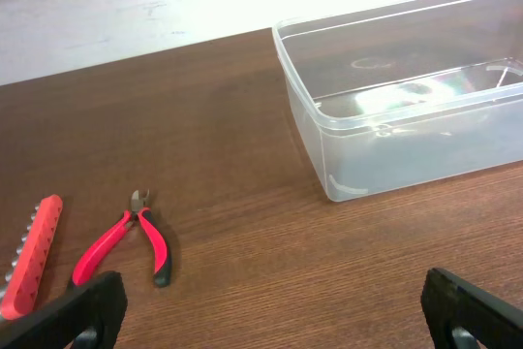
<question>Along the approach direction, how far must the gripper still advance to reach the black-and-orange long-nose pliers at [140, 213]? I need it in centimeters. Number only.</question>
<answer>17.5</answer>
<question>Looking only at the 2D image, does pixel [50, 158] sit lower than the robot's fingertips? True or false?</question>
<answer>false</answer>
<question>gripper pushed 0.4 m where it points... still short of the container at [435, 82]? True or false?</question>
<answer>false</answer>
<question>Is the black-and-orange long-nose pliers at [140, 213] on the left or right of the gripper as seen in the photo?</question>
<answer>left</answer>
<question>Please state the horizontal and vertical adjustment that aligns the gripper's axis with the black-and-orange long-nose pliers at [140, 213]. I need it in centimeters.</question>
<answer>12.5 left, then 8.8 down</answer>
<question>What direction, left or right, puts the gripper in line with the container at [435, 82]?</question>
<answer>right</answer>
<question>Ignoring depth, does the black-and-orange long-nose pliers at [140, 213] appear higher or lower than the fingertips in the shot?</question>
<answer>higher</answer>
